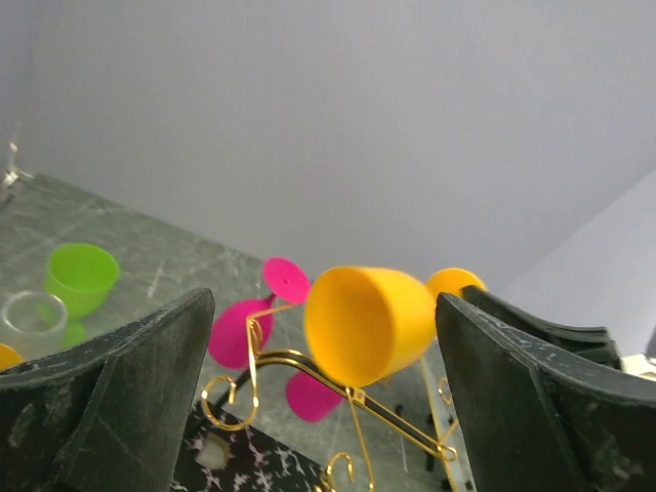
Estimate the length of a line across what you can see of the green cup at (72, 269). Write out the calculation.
True size ≈ 9.0 cm
Edge pixels: (54, 251), (104, 301)
Size in pixels = √((104 - 54)² + (301 - 251)²) = 71 px
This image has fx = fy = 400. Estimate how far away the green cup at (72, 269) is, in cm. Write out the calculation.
Depth = focal length · true size / size in pixels = 400 · 9.0 / 71 = 50.7 cm
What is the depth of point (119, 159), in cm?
80.1
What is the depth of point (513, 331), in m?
0.10
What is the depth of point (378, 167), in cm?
86.4
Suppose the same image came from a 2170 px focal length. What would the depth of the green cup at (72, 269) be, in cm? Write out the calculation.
Depth = focal length · true size / size in pixels = 2170 · 9.0 / 71 = 275.1 cm
